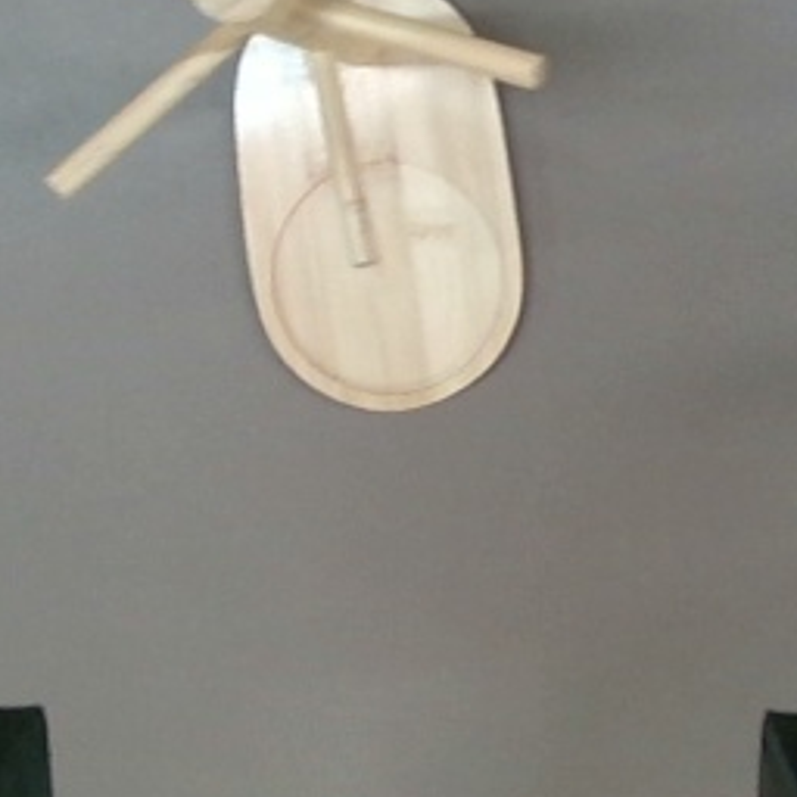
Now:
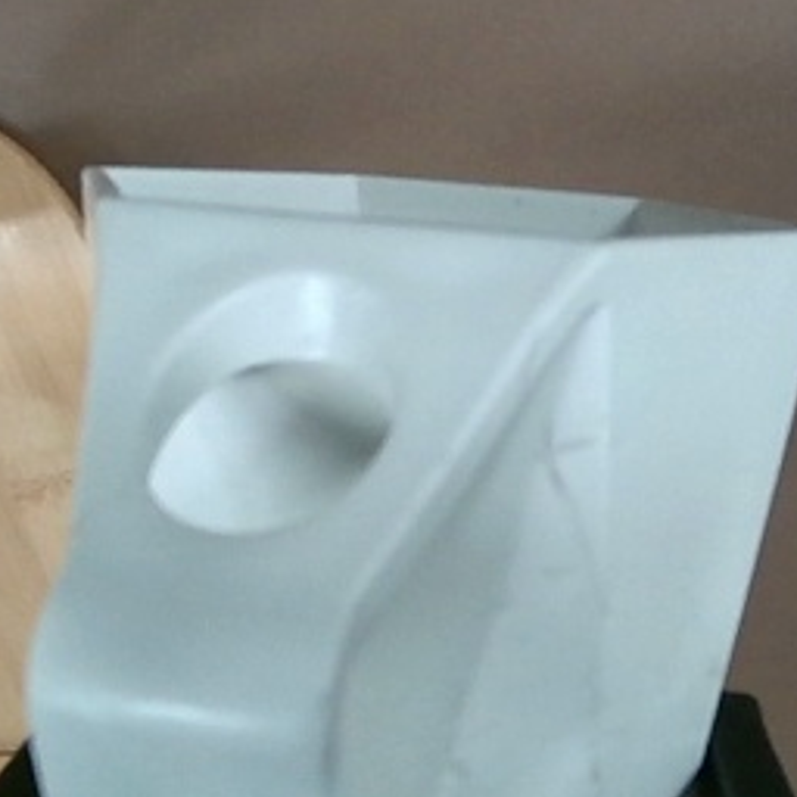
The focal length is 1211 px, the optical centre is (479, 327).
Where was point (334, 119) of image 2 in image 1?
[653, 47]
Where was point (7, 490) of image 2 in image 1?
[407, 227]
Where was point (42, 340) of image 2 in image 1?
[452, 141]
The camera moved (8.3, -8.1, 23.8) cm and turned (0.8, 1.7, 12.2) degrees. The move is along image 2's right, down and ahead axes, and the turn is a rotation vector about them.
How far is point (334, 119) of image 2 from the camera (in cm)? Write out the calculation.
In image 1: (653, 47)
Lens distortion: small
Without the rotation = (653, 47) rotated by (-0.8, -1.7, -12.2) degrees = (555, 39)
Parallax in x = 555 - 334 = 221 px
Pixels from centre = 555 - 479 = 76 px
Depth = (focal length * move right - pixels from centre * move ahead) / parallax = (1211 * 8.3 - 76 * 23.8) / 221 = (10051.3 - 1808.8) / 221 = 8242.5 / 221 = 37.3 cm
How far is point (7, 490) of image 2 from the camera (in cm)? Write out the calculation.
In image 1: (407, 227)
Lens distortion: small
Without the rotation = (407, 227) rotated by (-0.8, -1.7, -12.2) degrees = (353, 265)
Parallax in x = 353 - 7 = 346 px
Pixels from centre = 353 - 479 = -126 px
Depth = (focal length * move right - pixels from centre * move ahead) / parallax = (1211 * 8.3 - (-126) * 23.8) / 346 = (10051.3 - (-2998.8)) / 346 = 13050.1 / 346 = 37.7 cm
